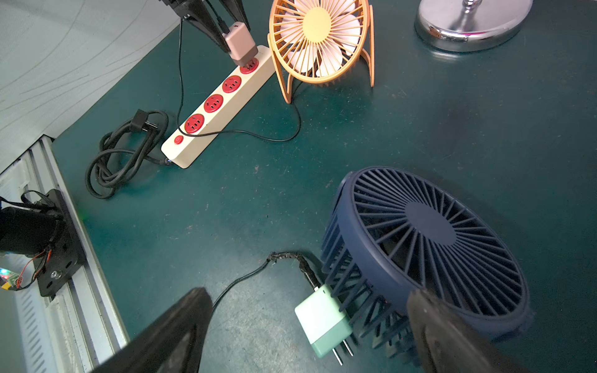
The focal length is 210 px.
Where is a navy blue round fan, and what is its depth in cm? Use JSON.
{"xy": [429, 238], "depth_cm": 14.5}
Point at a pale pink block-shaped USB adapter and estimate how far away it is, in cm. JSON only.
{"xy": [240, 43], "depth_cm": 32.4}
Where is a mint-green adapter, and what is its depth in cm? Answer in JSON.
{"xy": [322, 322], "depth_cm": 20.0}
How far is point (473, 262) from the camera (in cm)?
14.2
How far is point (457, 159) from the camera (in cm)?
26.0
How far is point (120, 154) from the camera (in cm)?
42.0
